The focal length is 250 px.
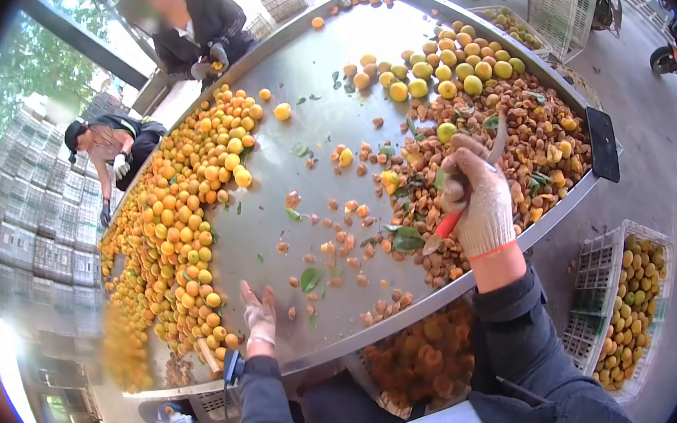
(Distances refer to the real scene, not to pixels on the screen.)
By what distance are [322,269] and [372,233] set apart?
0.125 metres

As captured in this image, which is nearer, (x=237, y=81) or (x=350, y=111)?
(x=350, y=111)

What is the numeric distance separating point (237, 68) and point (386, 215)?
34.46 inches

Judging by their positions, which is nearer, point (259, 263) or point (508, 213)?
point (508, 213)

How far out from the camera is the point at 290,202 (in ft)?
1.900

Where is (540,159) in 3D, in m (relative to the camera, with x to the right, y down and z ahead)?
(0.367, -0.096, 0.340)

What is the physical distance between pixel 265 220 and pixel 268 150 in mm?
211

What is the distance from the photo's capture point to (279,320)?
507 millimetres

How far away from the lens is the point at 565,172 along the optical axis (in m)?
0.319

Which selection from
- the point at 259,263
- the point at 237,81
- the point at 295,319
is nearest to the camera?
the point at 295,319

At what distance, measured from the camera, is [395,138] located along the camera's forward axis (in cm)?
52.2

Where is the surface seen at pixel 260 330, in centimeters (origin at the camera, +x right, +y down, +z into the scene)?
(-15.5, 23.3, 43.8)

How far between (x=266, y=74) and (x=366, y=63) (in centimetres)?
50.1

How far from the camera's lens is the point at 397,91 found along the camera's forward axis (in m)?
0.508

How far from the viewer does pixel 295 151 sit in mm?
626

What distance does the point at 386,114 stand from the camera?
55.0cm

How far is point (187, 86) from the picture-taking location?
2089 mm

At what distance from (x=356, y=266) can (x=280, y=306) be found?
197 mm

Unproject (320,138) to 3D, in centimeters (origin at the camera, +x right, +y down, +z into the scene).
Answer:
(-4.5, -18.2, 60.6)

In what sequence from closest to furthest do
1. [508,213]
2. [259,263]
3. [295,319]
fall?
1. [508,213]
2. [295,319]
3. [259,263]

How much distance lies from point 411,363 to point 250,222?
0.549m

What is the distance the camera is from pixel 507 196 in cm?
23.2

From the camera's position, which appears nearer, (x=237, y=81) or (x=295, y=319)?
(x=295, y=319)
